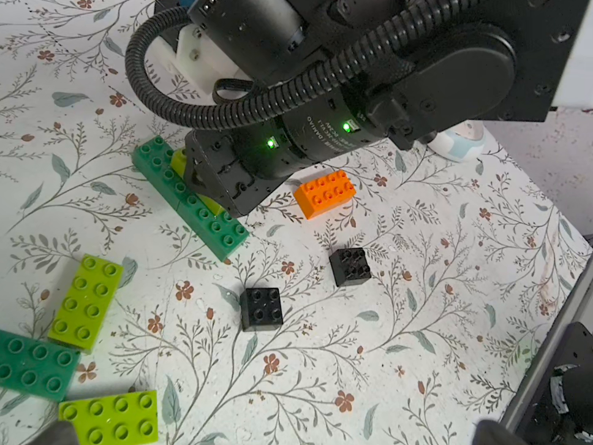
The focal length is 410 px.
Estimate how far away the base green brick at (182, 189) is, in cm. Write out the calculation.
True size: about 12.6 cm
Edges: (141, 146), (236, 247)
Apparent size = sqrt((236 - 141)^2 + (247 - 146)^2) = 139 px
Distance from the camera = focal length * true size / apparent size = 410 * 12.6 / 139 = 37.2 cm
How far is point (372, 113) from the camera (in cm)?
20.4
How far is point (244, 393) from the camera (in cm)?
34.2
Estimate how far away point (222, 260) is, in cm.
38.4
